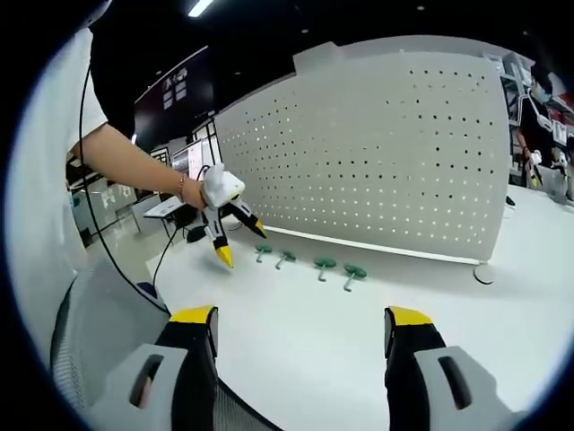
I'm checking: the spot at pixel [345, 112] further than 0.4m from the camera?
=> nope
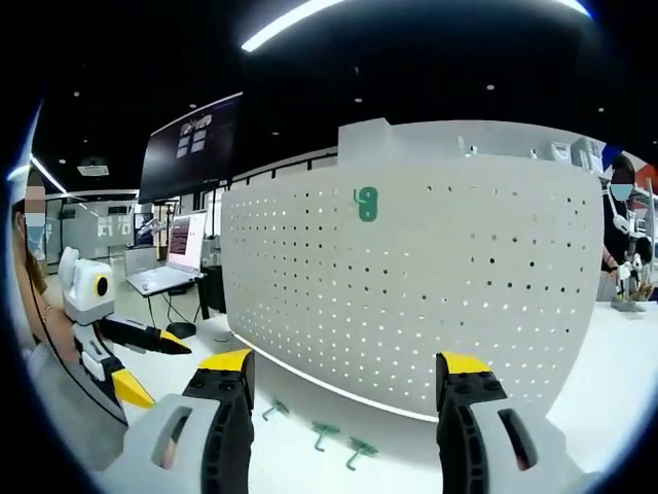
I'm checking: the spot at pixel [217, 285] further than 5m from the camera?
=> nope
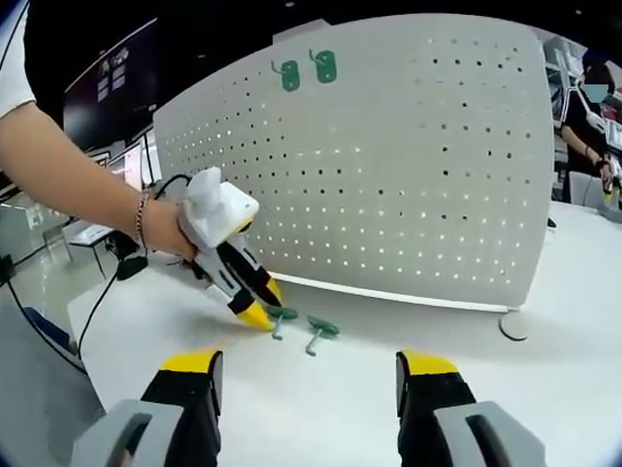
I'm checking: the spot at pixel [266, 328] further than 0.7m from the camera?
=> nope
